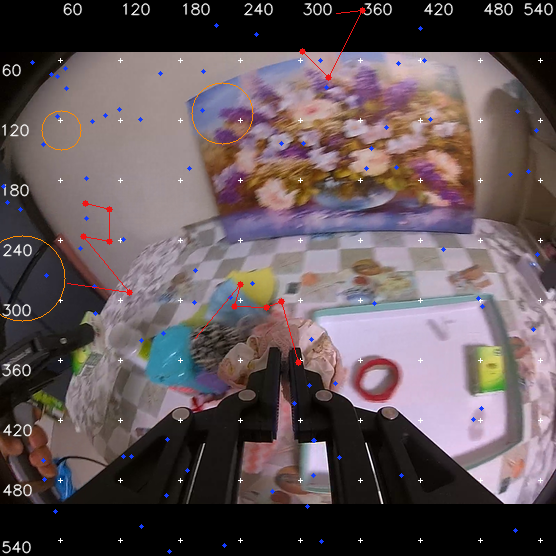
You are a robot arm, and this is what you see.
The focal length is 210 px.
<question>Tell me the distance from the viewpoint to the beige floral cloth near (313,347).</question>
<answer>11.8 cm</answer>
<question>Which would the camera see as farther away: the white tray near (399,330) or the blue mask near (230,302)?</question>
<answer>the blue mask</answer>
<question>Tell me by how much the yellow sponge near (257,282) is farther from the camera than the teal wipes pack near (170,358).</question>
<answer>11.7 cm</answer>
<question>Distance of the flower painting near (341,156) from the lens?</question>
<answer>32.6 cm</answer>
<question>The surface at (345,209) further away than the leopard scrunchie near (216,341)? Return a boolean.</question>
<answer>true</answer>
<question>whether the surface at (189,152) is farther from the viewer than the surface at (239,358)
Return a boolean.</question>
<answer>true</answer>
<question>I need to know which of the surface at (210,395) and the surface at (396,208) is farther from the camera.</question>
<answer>the surface at (396,208)</answer>
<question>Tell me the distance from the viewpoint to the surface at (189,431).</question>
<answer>5.6 cm</answer>
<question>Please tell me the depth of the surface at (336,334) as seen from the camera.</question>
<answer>28.7 cm</answer>
